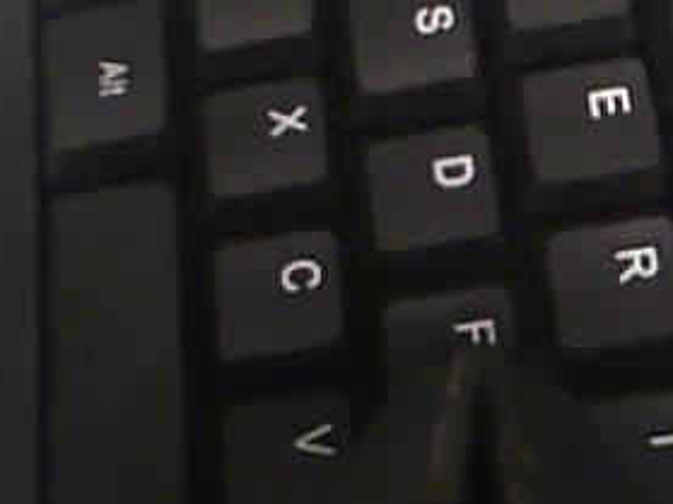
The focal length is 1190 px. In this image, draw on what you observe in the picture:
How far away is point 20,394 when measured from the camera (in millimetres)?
146

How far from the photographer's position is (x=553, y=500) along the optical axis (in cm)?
8.5

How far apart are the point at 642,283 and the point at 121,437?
61mm

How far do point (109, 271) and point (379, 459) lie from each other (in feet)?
0.20

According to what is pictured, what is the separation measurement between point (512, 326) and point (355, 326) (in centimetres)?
1.8

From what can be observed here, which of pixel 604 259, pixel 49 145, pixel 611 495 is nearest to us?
pixel 611 495

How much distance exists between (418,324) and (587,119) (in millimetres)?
30

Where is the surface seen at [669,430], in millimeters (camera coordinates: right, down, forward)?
(35, 19, 123)

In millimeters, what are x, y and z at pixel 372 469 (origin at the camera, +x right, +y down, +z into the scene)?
(3, 16, 91)

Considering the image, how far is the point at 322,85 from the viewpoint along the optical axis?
143 millimetres

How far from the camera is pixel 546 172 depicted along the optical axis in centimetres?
13.2

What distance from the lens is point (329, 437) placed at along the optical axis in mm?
132

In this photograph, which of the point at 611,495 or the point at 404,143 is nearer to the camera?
the point at 611,495

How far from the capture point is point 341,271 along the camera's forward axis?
137 mm

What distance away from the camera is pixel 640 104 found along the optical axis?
0.432 feet

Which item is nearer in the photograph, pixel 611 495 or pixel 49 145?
pixel 611 495

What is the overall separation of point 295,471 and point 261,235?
27 mm

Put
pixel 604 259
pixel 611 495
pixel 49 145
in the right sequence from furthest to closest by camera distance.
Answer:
pixel 49 145
pixel 604 259
pixel 611 495

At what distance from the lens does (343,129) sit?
14.2cm

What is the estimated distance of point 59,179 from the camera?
0.15 m

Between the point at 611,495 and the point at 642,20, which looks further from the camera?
the point at 642,20

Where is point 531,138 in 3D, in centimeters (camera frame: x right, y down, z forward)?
(2.2, -1.3, 13.4)
